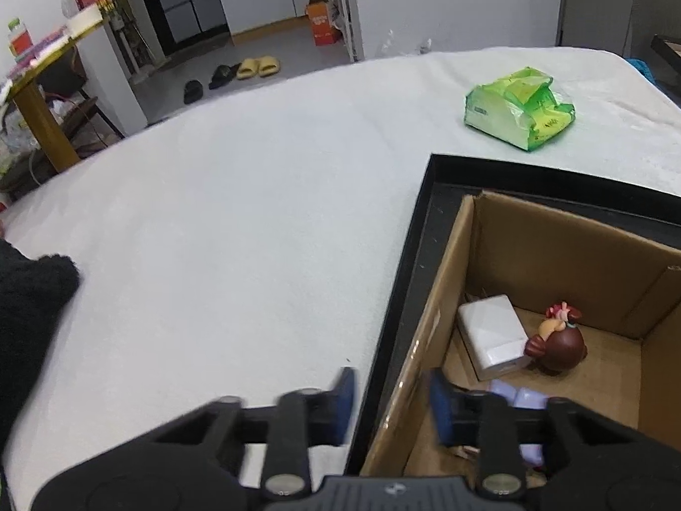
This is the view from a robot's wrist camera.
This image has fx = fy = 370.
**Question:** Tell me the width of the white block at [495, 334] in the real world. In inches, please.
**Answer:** approximately 1.5in

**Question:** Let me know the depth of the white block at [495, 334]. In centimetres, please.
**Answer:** approximately 22.3cm

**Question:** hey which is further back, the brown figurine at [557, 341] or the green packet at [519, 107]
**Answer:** the green packet

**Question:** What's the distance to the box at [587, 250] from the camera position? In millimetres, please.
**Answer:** approximately 190mm

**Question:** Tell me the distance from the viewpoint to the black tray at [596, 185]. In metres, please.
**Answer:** approximately 0.294m

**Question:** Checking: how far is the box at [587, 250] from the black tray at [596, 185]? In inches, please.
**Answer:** approximately 5.8in

